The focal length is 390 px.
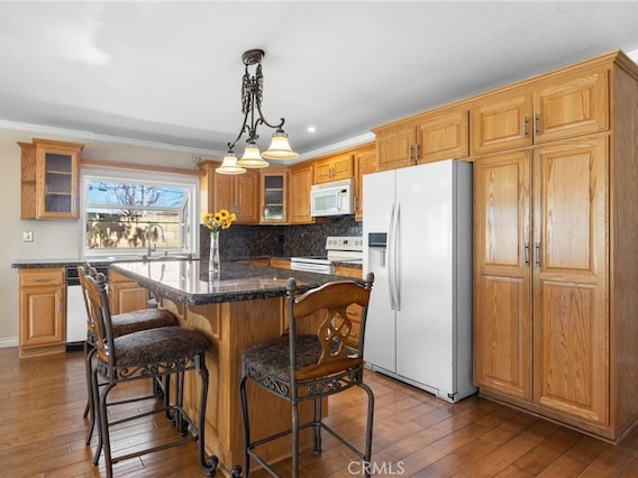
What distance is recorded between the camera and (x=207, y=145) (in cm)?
518

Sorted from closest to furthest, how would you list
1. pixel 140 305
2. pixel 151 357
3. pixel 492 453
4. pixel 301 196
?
pixel 151 357 < pixel 492 453 < pixel 140 305 < pixel 301 196

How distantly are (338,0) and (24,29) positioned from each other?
1859 millimetres

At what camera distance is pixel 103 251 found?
4693 mm

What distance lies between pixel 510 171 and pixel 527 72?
0.83 m

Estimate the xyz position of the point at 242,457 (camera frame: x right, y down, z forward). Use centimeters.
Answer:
(-39, 110, 197)

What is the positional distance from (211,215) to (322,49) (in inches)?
52.3

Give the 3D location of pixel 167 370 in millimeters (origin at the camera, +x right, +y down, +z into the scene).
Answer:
(-724, 633, 1874)

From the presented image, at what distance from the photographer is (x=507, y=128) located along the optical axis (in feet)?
8.93

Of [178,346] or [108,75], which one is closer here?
[178,346]

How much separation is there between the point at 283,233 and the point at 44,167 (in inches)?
124

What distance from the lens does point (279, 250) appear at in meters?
6.06

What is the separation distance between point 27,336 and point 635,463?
4776 millimetres

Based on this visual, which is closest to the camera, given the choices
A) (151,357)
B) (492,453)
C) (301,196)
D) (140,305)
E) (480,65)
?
(151,357)

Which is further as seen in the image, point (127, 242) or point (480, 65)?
point (127, 242)

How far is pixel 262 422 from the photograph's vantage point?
2.04 metres

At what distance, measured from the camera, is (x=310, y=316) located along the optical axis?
88.9 inches

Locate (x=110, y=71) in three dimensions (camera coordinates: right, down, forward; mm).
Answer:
(-1536, -1238, 2875)

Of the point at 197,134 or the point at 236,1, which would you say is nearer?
the point at 236,1

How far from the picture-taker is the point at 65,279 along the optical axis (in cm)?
394

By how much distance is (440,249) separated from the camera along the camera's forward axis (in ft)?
9.43

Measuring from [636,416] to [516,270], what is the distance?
3.81ft

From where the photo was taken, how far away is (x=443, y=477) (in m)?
1.95
